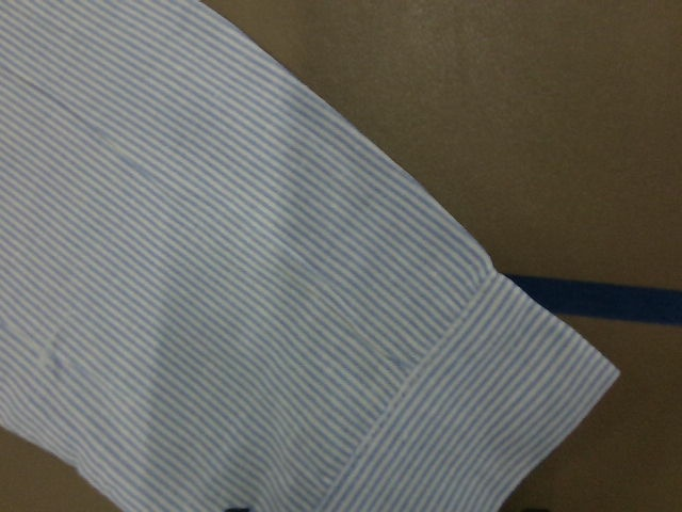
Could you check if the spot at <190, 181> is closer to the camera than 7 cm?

no

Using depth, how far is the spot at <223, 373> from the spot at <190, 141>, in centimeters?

About 7.2 cm apart.

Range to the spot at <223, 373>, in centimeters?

Roughly 15.0 cm.

